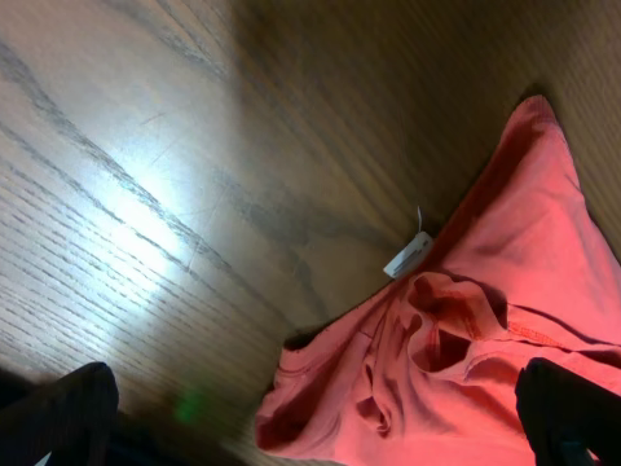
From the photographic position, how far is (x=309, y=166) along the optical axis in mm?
210

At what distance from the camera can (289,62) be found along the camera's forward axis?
0.620ft

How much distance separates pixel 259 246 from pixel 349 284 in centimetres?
5.7

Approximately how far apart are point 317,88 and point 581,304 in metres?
0.204

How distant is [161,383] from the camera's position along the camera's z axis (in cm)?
25.1

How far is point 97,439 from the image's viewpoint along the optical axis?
8.8cm

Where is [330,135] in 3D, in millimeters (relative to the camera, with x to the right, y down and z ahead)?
(10, -48, 205)

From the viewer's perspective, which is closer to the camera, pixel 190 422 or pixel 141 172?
pixel 141 172

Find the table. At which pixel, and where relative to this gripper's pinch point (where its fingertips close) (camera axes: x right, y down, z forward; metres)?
(95, 155), offset (-0.099, -0.069, 0.098)

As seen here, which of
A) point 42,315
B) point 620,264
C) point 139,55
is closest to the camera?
point 139,55

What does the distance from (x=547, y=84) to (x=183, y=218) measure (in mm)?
197

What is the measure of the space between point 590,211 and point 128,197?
0.258 meters

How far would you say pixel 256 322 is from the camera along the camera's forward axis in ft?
0.799

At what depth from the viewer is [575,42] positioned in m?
0.203

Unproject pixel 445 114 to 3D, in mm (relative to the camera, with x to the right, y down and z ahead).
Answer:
(68, -59, 209)

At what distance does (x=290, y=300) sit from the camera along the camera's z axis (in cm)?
24.1

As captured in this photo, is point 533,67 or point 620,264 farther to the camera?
point 620,264

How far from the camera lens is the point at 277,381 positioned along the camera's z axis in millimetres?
261
